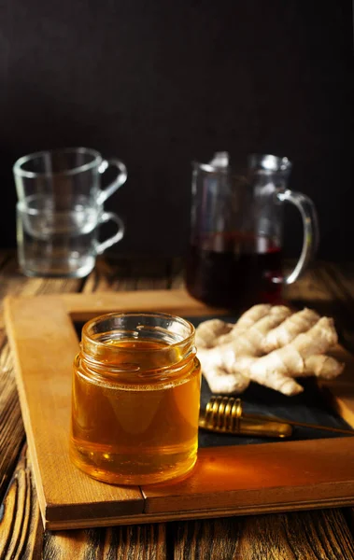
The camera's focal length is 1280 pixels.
what's the real distance pixel column 201, row 114 to the ginger root at column 267, row 350
In m, please. Format: JSON
=> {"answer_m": 0.429}
If you measured straight from the glass jar rim at column 142, row 315 to the glass jar of honey at column 135, row 399 with a ruler, what would you get? In m, please. Format: JSON
=> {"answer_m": 0.067}
camera distance: the ginger root less than the glass pitcher of tea? Format: JSON
=> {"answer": true}
What is the depth value of the glass jar of honey? In m, please. Format: JSON
=> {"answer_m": 0.714}
Distance from camera: which is greater, pixel column 22, row 356 or the glass jar rim at column 142, row 315? Format: JSON
=> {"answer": "pixel column 22, row 356"}
What distance is pixel column 201, row 114 from the camera at? In m, please. Format: JSON
=> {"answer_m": 1.251}
How far away from the viewer does pixel column 155, row 389 sit? In m, please. Format: JSON
=> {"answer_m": 0.715}
